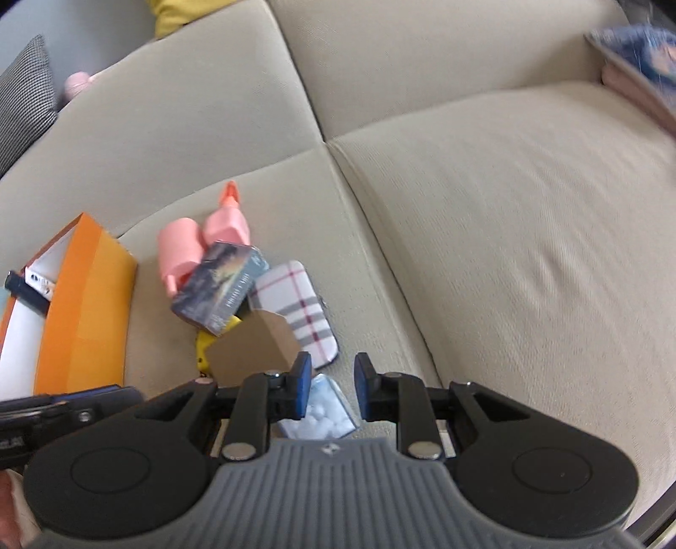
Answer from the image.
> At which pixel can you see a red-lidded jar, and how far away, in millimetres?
I can't see the red-lidded jar here.
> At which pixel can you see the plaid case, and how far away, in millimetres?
column 302, row 310, 239 mm
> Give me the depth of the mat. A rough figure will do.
No mat in view, so I can't say.
